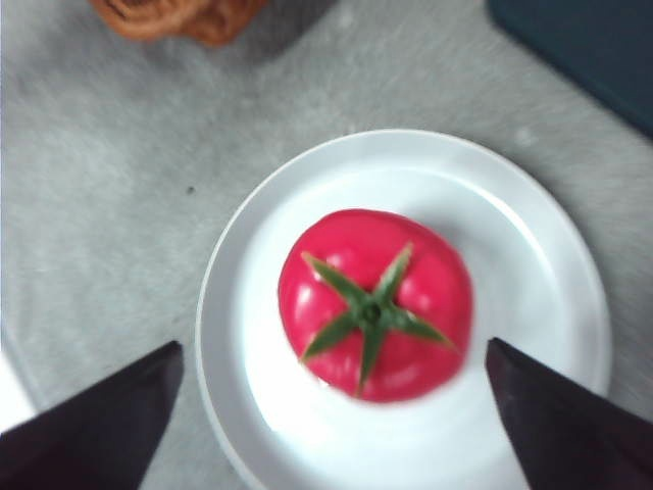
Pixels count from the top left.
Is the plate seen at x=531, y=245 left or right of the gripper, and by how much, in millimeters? right: 88 millimeters
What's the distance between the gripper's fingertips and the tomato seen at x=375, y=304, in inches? 1.8 inches
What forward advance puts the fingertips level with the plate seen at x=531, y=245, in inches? 3.6 inches
